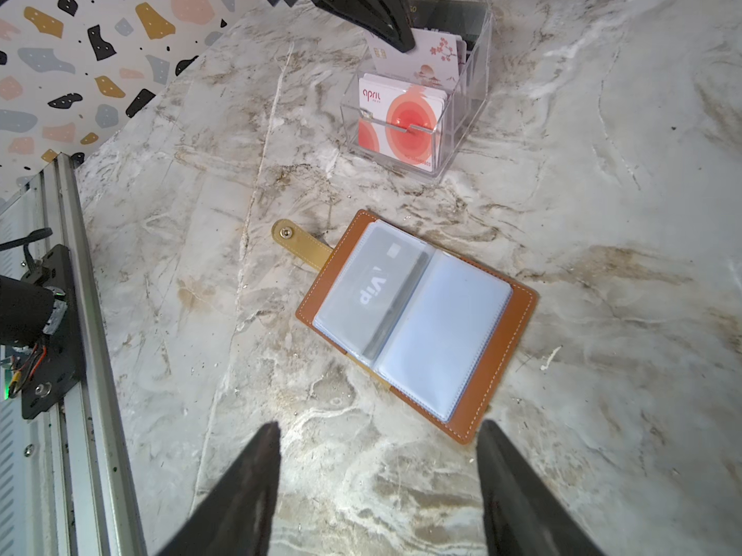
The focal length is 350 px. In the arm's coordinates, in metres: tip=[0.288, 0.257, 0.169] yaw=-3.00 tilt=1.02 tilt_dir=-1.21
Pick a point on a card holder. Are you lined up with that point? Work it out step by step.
Card holder: pixel (491, 361)
Where the gripper would land if lowered vertically: (454, 447)
Offset right in the image ~ 0.030 m
Offset up in the image ~ 0.044 m
Image right, in the arm's axes = (cos(yaw), sin(yaw)) = (cos(-3.00), sin(-3.00)) = (-0.990, -0.141)
Image up, in the arm's axes = (-sin(yaw), cos(yaw)) = (0.141, -0.990)
Move = offset right * image right + offset up * image up = 0.030 * (-0.990, -0.141) + 0.044 * (0.141, -0.990) = (-0.023, -0.048) m
New position = tip + move = (0.288, 0.257) + (-0.023, -0.048) = (0.265, 0.209) m
Distance to move = sqrt((-0.023)**2 + (-0.048)**2) = 0.053 m
Lined up (within 0.02 m)? 0.053 >= 0.02, so no
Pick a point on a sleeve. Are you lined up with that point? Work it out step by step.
Sleeve: pixel (368, 288)
Where the gripper would land if lowered vertically: (454, 447)
Offset right in the image ~ -0.054 m
Offset up in the image ~ 0.101 m
Image right, in the arm's axes = (cos(yaw), sin(yaw)) = (cos(-3.00), sin(-3.00)) = (-0.990, -0.141)
Image up, in the arm's axes = (-sin(yaw), cos(yaw)) = (0.141, -0.990)
Move = offset right * image right + offset up * image up = -0.054 * (-0.990, -0.141) + 0.101 * (0.141, -0.990) = (0.068, -0.092) m
New position = tip + move = (0.288, 0.257) + (0.068, -0.092) = (0.356, 0.165) m
Distance to move = sqrt(0.068**2 + (-0.092)**2) = 0.114 m
Lined up (within 0.02 m)? 0.114 >= 0.02, so no
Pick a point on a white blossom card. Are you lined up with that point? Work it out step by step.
White blossom card: pixel (431, 67)
Where the gripper would land if lowered vertically: (454, 447)
Offset right in the image ~ 0.019 m (measured in the arm's xy plane; from this camera angle, the point appears left of the landing spot)
Offset up in the image ~ 0.252 m
Image right, in the arm's axes = (cos(yaw), sin(yaw)) = (cos(-3.00), sin(-3.00)) = (-0.990, -0.141)
Image up, in the arm's axes = (-sin(yaw), cos(yaw)) = (0.141, -0.990)
Move = offset right * image right + offset up * image up = 0.019 * (-0.990, -0.141) + 0.252 * (0.141, -0.990) = (0.017, -0.252) m
New position = tip + move = (0.288, 0.257) + (0.017, -0.252) = (0.305, 0.005) m
Distance to move = sqrt(0.017**2 + (-0.252)**2) = 0.253 m
Lined up (within 0.02 m)? 0.253 >= 0.02, so no
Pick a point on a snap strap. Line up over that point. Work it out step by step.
Snap strap: pixel (300, 243)
Where the gripper would land if lowered vertically: (454, 447)
Offset right in the image ~ -0.114 m
Offset up in the image ~ 0.147 m
Image right, in the arm's axes = (cos(yaw), sin(yaw)) = (cos(-3.00), sin(-3.00)) = (-0.990, -0.141)
Image up, in the arm's axes = (-sin(yaw), cos(yaw)) = (0.141, -0.990)
Move = offset right * image right + offset up * image up = -0.114 * (-0.990, -0.141) + 0.147 * (0.141, -0.990) = (0.134, -0.129) m
New position = tip + move = (0.288, 0.257) + (0.134, -0.129) = (0.422, 0.128) m
Distance to move = sqrt(0.134**2 + (-0.129)**2) = 0.186 m
Lined up before moving (within 0.02 m)? 0.186 >= 0.02, so no
